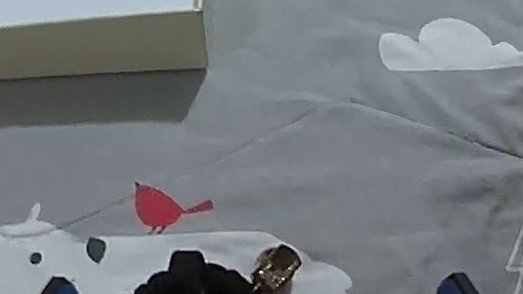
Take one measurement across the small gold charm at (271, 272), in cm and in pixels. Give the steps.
Actual size ≈ 1.8 cm
Edges: (259, 291), (289, 247)
Size in pixels = √((289 - 259)² + (291 - 247)²) = 53 px
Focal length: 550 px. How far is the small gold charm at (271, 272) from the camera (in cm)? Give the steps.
Distance = focal length × actual size / size in pixels = 550 × 1.8 / 53 = 18.7 cm
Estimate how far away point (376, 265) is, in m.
0.185
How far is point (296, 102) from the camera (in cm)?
23.1
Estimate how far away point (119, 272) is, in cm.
18.5
